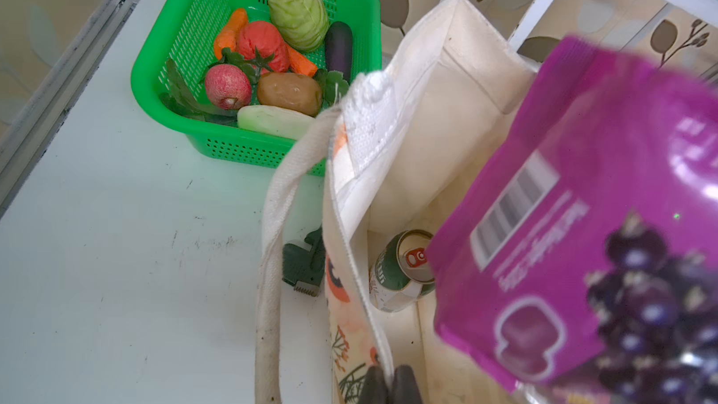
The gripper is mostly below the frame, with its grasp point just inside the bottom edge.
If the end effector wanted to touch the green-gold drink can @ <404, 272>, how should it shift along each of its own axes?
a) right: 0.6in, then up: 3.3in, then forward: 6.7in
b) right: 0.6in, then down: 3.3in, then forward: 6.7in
b
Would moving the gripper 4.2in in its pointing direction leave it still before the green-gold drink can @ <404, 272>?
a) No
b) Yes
b
